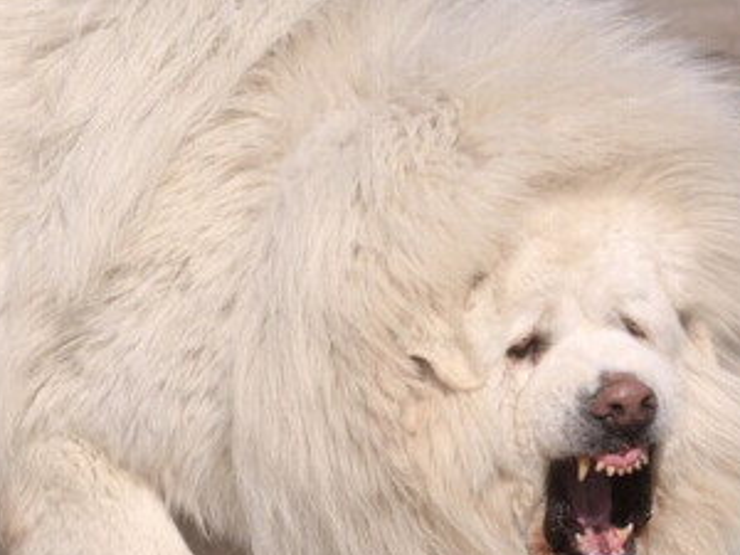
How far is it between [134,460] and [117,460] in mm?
34

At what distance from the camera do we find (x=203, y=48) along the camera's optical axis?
12.9ft

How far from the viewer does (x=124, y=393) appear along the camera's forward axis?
12.4 feet

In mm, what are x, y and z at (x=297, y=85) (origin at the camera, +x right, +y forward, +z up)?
(-121, 3882, 322)

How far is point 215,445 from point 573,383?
62cm

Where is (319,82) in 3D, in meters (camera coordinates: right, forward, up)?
(-0.08, 3.88, 0.33)

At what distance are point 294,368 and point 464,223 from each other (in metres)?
0.35

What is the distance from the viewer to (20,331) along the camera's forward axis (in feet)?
12.8

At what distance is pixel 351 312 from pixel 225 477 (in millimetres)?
395

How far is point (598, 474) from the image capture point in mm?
3797

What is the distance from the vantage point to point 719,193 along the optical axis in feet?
12.6

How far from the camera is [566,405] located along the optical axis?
359 centimetres

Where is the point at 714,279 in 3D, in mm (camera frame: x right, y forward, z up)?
(558, 3836, -4)

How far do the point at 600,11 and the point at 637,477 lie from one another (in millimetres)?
846

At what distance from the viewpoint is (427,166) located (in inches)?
146

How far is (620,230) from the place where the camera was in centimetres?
375

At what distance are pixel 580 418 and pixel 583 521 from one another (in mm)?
309

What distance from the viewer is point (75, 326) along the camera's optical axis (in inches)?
151
